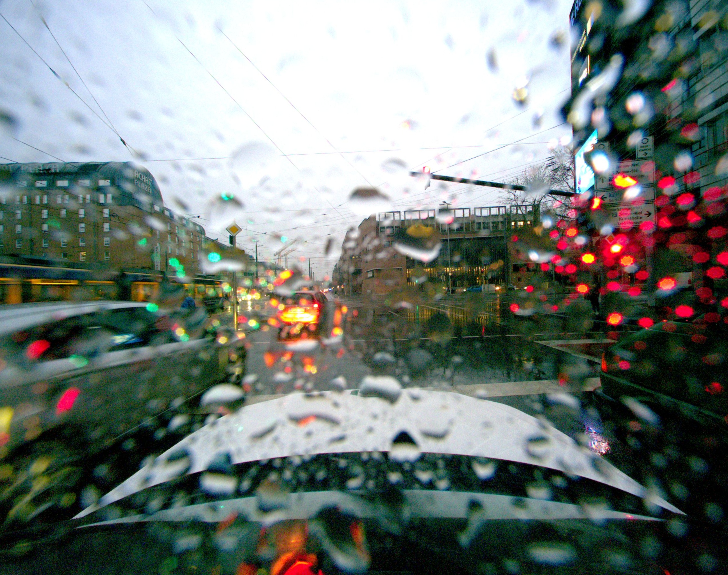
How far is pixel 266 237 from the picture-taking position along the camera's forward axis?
1099 cm

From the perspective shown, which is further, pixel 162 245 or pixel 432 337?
pixel 162 245

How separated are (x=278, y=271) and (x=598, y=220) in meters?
13.8

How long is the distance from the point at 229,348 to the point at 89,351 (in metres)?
1.85

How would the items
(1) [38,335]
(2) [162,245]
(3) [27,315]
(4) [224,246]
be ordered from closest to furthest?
(3) [27,315] → (1) [38,335] → (4) [224,246] → (2) [162,245]

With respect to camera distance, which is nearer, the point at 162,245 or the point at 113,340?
the point at 113,340

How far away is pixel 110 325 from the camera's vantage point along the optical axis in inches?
99.1

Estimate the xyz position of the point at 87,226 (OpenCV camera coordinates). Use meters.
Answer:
(-54.30, -11.18, 52.49)

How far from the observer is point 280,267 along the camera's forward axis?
11.3 metres

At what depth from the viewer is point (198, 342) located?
135 inches

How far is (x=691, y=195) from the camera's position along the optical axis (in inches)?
425

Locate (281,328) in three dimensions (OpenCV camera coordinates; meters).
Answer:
(-3.04, 1.46, 9.49)

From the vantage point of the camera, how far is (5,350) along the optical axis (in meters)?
2.09

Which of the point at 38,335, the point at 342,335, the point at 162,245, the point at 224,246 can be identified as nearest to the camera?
the point at 38,335

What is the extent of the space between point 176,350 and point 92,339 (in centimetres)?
73

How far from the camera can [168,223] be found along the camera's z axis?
9660mm

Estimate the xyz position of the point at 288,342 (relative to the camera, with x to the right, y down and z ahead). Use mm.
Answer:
(-2772, 1923, 9347)

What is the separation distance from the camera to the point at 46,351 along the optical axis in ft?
7.65

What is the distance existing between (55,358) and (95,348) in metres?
0.25

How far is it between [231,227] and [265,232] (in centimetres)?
123

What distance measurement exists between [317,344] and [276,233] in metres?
4.87

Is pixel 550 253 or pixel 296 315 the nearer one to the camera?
pixel 296 315

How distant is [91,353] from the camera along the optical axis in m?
2.23
